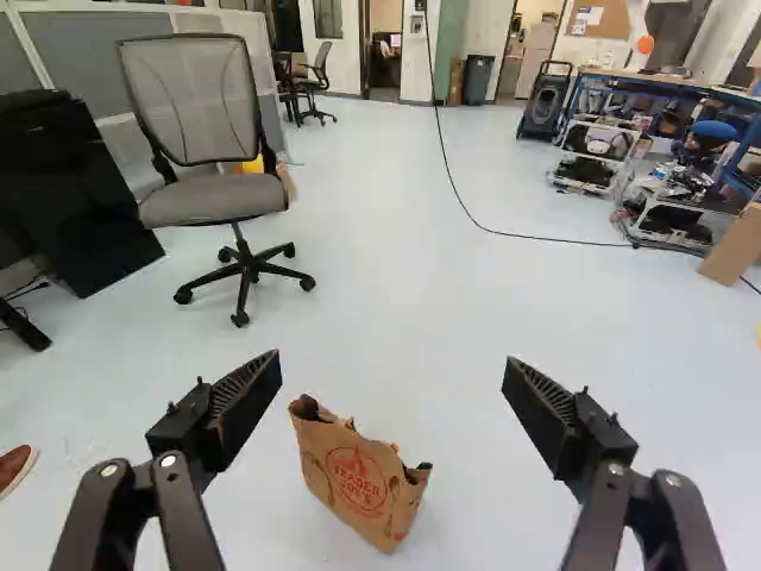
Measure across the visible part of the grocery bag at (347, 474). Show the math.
True size ≈ 32.1 cm
Edges: (298, 447), (415, 513)
Size in the image = √((415 − 298)² + (513 − 447)²) = 134 px
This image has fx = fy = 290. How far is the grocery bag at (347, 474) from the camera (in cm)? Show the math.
Distance = focal length × true size / size in the image = 290 × 32.1 / 134 = 69.5 cm
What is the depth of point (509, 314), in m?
1.473
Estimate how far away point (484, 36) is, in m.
6.274
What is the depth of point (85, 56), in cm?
121.3
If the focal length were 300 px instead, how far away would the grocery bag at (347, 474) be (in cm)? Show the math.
Distance = focal length × true size / size in the image = 300 × 32.1 / 134 = 71.9 cm
